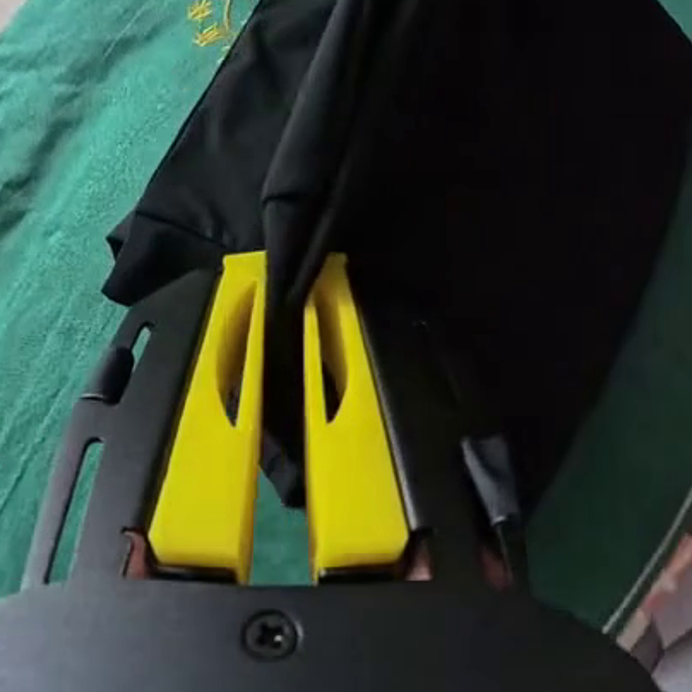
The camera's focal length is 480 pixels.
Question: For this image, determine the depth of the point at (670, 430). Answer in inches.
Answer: 13.1in

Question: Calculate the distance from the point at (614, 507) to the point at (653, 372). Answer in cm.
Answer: 10.7cm

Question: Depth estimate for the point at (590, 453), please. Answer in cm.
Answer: 34.2cm

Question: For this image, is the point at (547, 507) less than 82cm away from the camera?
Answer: yep

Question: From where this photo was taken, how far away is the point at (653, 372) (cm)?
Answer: 34.2cm

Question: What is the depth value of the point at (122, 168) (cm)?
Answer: 42.4cm

